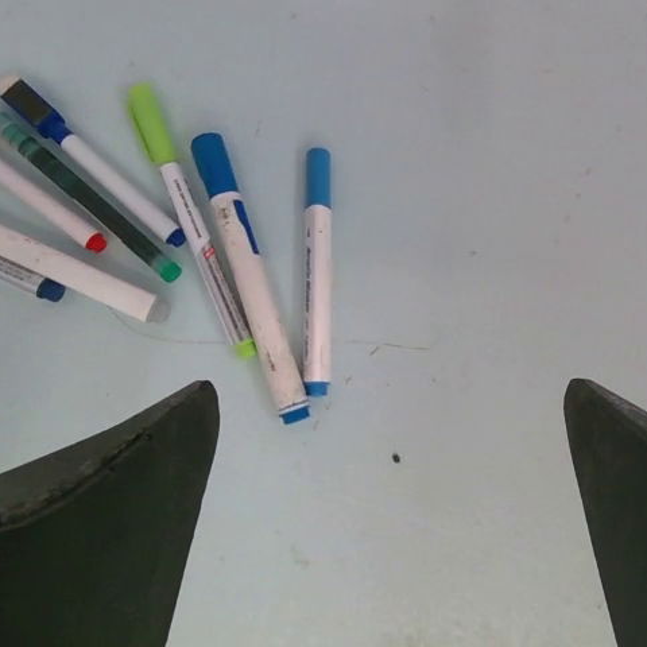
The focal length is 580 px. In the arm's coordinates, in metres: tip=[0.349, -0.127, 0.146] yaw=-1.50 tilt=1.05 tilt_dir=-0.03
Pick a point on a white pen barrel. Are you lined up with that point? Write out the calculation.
White pen barrel: at (74, 225)
Going straight down, the gripper lands at: (348, 404)
Error right in the image ≈ -0.128 m
Error up in the image ≈ 0.080 m
Image right, in the arm's axes = (cos(yaw), sin(yaw)) = (cos(-1.50), sin(-1.50)) = (0.071, -0.997)
Image up, in the arm's axes = (-sin(yaw), cos(yaw)) = (0.997, 0.071)
Move = error right * image right + error up * image up = -0.128 * (0.071, -0.997) + 0.080 * (0.997, 0.071) = (0.071, 0.133) m
Goal = tip + move = (0.349, -0.127) + (0.071, 0.133) = (0.420, 0.006) m
Length of the move = sqrt(0.071^2 + 0.133^2) = 0.151 m
Lined up (within 0.02 m)? 0.151 >= 0.02, so no
